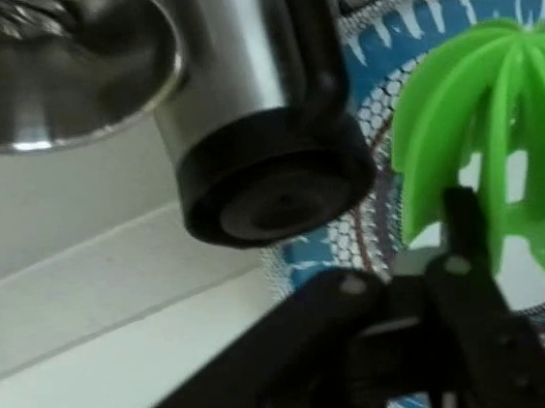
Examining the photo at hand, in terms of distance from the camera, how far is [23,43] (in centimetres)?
52.1

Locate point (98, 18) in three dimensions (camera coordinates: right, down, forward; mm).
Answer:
(-118, -129, 513)

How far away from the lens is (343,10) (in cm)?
56.2

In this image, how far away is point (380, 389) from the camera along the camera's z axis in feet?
0.398

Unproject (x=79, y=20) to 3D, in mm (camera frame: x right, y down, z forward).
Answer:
(-131, -128, 515)

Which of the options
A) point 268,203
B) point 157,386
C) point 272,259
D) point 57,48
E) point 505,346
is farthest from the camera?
point 157,386

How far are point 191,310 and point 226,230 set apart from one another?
1.075 ft

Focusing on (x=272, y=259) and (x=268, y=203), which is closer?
(x=268, y=203)

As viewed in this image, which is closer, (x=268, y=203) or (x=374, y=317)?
(x=374, y=317)

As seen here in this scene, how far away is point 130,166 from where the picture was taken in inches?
28.39

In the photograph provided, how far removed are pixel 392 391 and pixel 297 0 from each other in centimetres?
33.7

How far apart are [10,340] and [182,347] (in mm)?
188

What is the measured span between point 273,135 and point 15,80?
190mm

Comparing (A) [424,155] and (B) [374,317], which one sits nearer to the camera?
(B) [374,317]

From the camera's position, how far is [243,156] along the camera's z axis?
1.436 ft

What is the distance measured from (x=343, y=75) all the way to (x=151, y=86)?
0.132 meters

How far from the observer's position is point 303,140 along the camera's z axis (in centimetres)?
43.3

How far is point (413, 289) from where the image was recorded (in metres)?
0.126

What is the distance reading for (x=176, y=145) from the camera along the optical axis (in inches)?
18.79

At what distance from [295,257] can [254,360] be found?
536mm

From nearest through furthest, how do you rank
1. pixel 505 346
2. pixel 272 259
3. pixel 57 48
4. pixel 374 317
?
pixel 505 346 → pixel 374 317 → pixel 57 48 → pixel 272 259

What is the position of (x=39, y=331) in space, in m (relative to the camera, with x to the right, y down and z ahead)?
(-0.243, 0.134, 0.824)

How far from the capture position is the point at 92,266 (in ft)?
2.708
